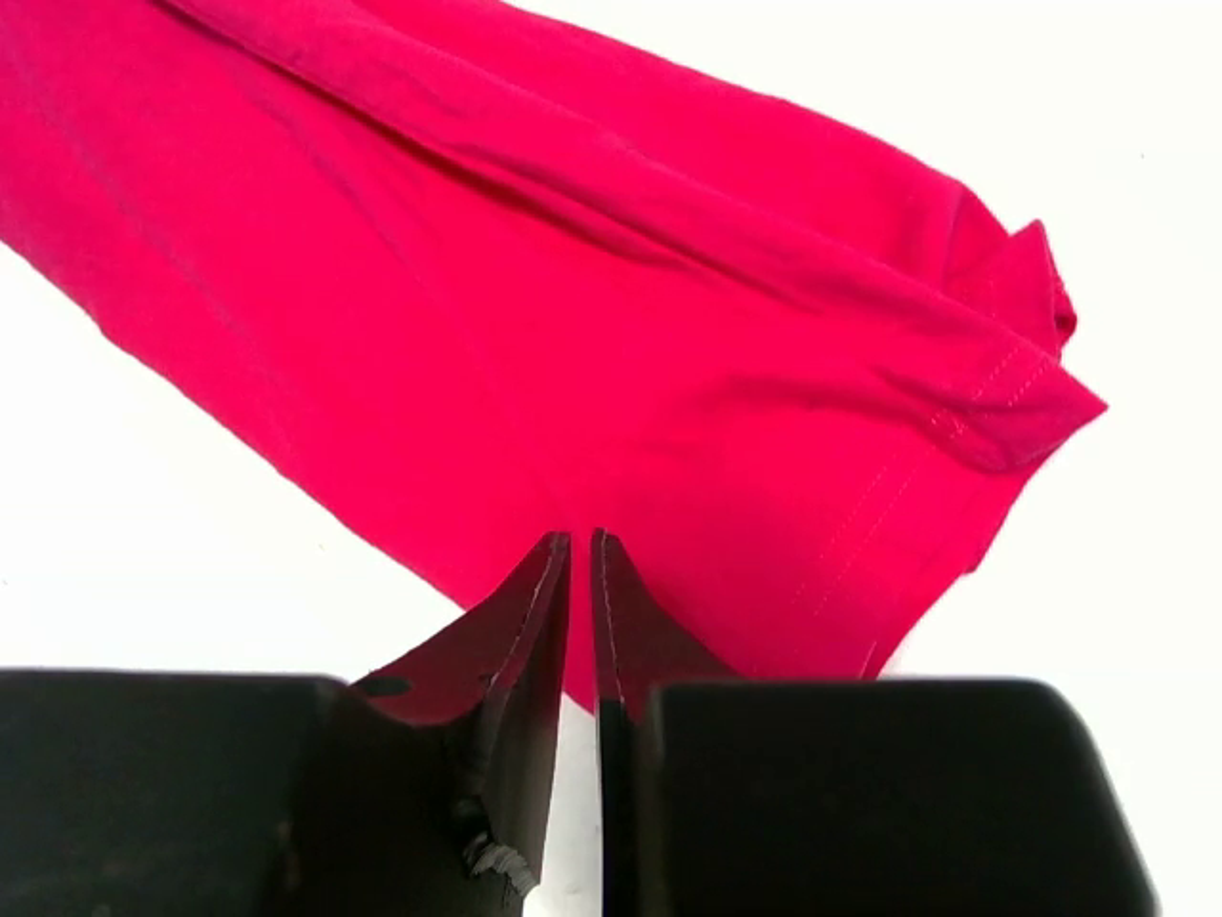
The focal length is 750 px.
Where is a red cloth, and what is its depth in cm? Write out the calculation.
Position in the image: (510, 277)
Edges: (420, 572), (609, 41)
Apparent size = sqrt((609 - 420)^2 + (572 - 41)^2) = 564 px
True size ≈ 16.2 cm
Distance from the camera = focal length * true size / apparent size = 750 * 16.2 / 564 = 21.5 cm
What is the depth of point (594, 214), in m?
0.205
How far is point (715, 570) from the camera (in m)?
0.198
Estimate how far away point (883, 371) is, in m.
0.191
